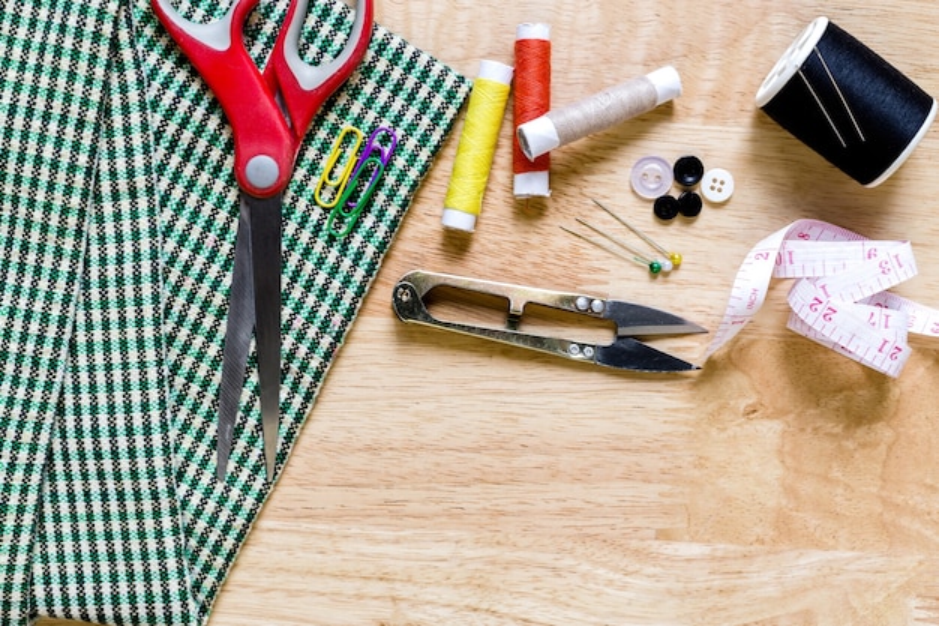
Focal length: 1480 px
[request] From this vantage point, how far off is the spool of white thread located at (599, 111), in m?
[reply] about 0.501 metres
[request] From this vantage point, how far off is the thread snips, in m?
[reply] about 0.511 metres
[request] From this vantage point, how far off is the thread spool located at (531, 105), in m?
[reply] about 0.501 metres
[request] From this vantage point, how far off is the black thread spool located at (846, 102), in m?
[reply] about 0.490 metres
[request] From this vantage point, how far off is the spool of yellow thread located at (477, 146), in m?
[reply] about 0.504 metres
[request] From this vantage point, how far off is pixel (702, 428), in m?
[reply] about 0.524 metres
